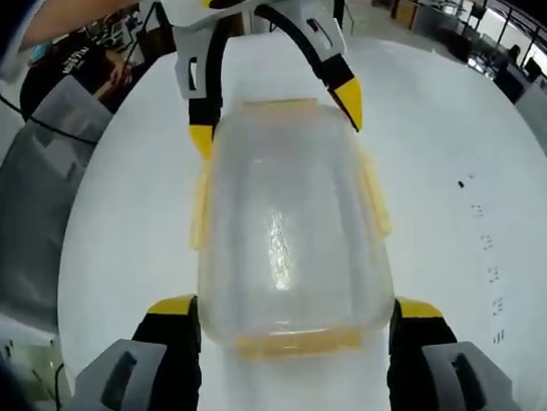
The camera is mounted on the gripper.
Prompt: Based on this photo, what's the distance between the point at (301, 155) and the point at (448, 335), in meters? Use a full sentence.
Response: The point at (301, 155) and the point at (448, 335) sit about 0.135 m from each other.

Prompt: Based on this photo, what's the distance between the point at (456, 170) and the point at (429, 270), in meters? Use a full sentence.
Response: The point at (456, 170) and the point at (429, 270) sit about 0.156 m from each other.

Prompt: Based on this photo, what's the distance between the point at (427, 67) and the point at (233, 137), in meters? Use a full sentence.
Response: The point at (427, 67) and the point at (233, 137) sit about 0.539 m from each other.

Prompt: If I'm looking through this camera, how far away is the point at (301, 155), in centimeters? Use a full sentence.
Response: The point at (301, 155) is at a depth of 14.2 cm.

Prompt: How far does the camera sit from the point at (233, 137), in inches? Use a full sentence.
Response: The z-distance from the camera to the point at (233, 137) is 6.2 in.

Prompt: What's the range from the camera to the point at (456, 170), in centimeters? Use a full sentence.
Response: Looking through the camera, the point at (456, 170) is about 20.7 cm away.

